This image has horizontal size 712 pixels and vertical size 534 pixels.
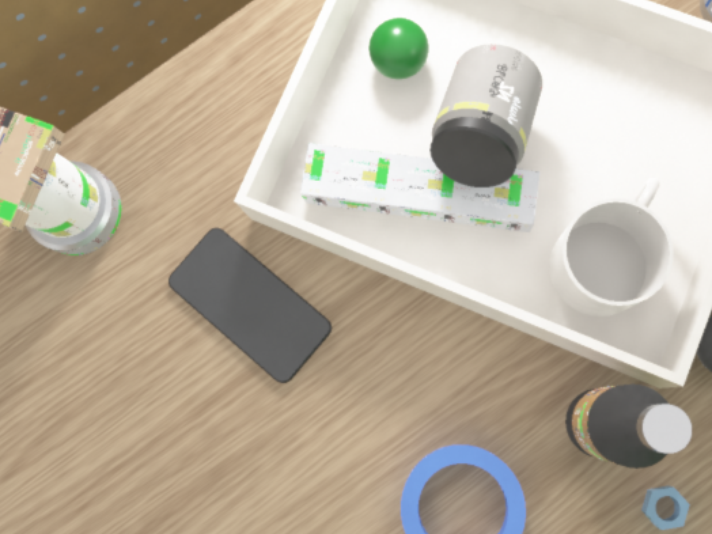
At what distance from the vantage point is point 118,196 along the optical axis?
849 mm

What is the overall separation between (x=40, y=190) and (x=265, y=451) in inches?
11.80

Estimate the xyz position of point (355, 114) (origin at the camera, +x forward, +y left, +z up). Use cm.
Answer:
(84.6, 0.1, 14.5)

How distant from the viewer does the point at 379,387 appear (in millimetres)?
807

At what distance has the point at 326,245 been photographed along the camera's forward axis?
79.4 cm

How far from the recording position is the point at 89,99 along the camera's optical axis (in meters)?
1.146

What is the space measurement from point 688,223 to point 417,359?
274 millimetres

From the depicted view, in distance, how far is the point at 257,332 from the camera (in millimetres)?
816

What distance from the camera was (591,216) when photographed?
77.5 centimetres

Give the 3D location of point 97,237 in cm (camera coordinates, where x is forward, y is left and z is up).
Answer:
(82.1, 23.8, 2.8)

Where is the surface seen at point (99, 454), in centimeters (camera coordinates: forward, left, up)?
(82.0, 23.3, -17.0)

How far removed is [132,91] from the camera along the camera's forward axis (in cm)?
87.3

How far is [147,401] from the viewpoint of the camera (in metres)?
0.824

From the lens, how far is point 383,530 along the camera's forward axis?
0.788 metres
